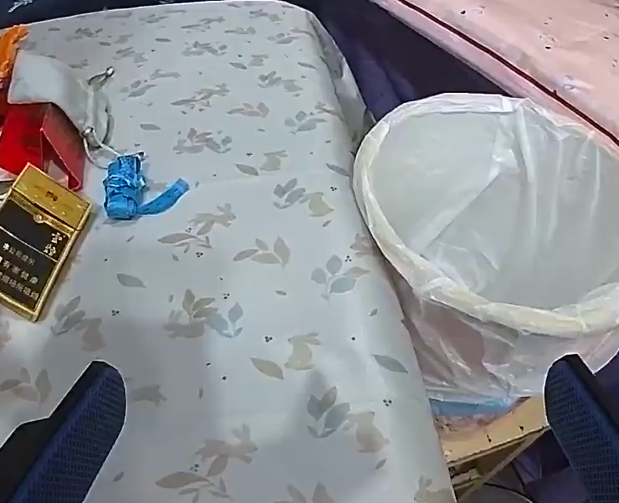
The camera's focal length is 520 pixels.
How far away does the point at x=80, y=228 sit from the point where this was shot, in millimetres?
Somewhere near 325 millimetres.
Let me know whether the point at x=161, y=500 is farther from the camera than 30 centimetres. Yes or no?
No.
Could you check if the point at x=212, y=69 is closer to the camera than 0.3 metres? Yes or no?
No.
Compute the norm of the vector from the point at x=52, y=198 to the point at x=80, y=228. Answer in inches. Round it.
About 1 inch.
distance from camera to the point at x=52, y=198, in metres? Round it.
Around 0.32 metres.
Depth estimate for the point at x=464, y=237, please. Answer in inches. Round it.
21 inches or so.
